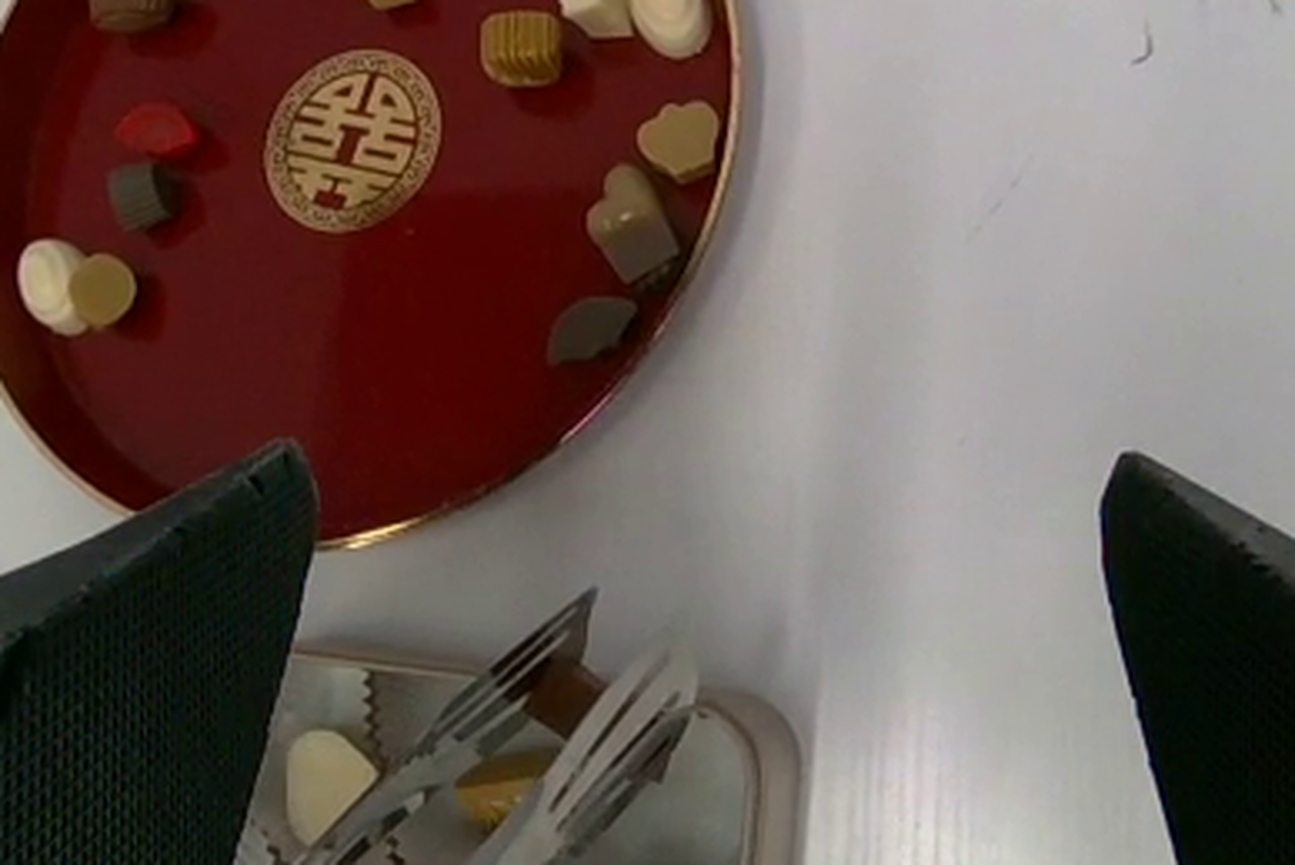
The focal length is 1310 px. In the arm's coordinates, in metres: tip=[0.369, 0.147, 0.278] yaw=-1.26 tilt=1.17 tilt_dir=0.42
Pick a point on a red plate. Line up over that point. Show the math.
Red plate: at (382, 342)
Spot straight below the gripper: (933, 622)
Gap right in the picture ≈ -0.184 m
Gap up in the picture ≈ 0.095 m
Picture right, in the arm's axes = (cos(yaw), sin(yaw)) = (cos(-1.26), sin(-1.26)) = (0.306, -0.952)
Picture up, in the arm's axes = (-sin(yaw), cos(yaw)) = (0.952, 0.306)
Move = gap right × picture right + gap up × picture up = -0.184 × (0.306, -0.952) + 0.095 × (0.952, 0.306) = (0.034, 0.204) m
New position = tip + move = (0.369, 0.147) + (0.034, 0.204) = (0.403, 0.351) m
Distance to move = √(0.034² + 0.204²) = 0.207 m
Lined up before moving (within 0.02 m)? 0.207 ≥ 0.02, so no
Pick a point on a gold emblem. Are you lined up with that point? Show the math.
Gold emblem: at (355, 131)
Spot straight below the gripper: (933, 622)
Gap right in the picture ≈ -0.200 m
Gap up in the picture ≈ 0.175 m
Picture right, in the arm's axes = (cos(yaw), sin(yaw)) = (cos(-1.26), sin(-1.26)) = (0.306, -0.952)
Picture up, in the arm's axes = (-sin(yaw), cos(yaw)) = (0.952, 0.306)
Move = gap right × picture right + gap up × picture up = -0.200 × (0.306, -0.952) + 0.175 × (0.952, 0.306) = (0.105, 0.244) m
New position = tip + move = (0.369, 0.147) + (0.105, 0.244) = (0.474, 0.391) m
Distance to move = √(0.105² + 0.244²) = 0.266 m
Lined up (within 0.02 m)? 0.266 ≥ 0.02, so no
